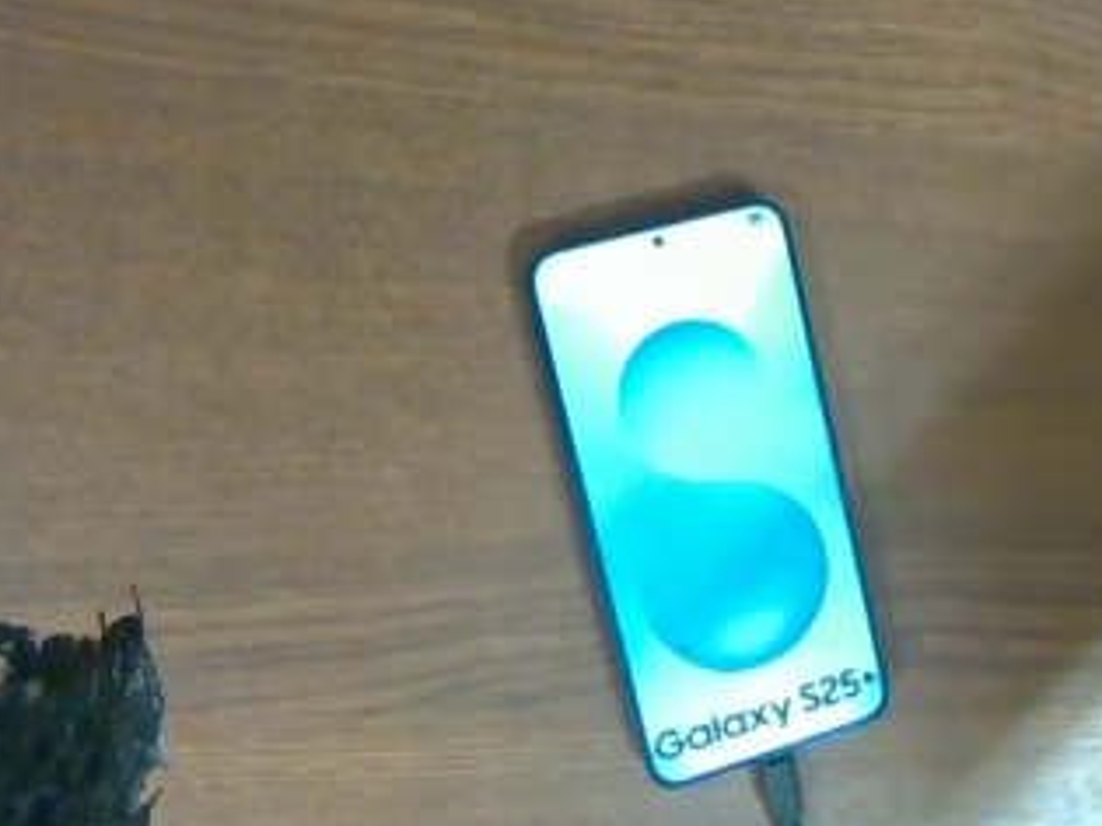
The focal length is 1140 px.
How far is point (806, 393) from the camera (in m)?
0.327
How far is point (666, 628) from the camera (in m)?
0.321
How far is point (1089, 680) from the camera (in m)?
0.368
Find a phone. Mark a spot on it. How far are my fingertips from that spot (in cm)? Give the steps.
Where the fingertips would meet: at (690, 722), depth ~ 9.5 cm
Phone: at (673, 316), depth ~ 31.6 cm
Ahead = object depth - fingertip depth = 31.6 - 9.5 = 22.1 cm
Right of the fingertips ~ -0.7 cm
Down from the fingertips ~ -3.5 cm
Total distance = sqrt(ahead**2 + right**2 + down**2) = sqrt(22.1**2 + (-0.7)**2 + (-3.5)**2) = 22.4 cm
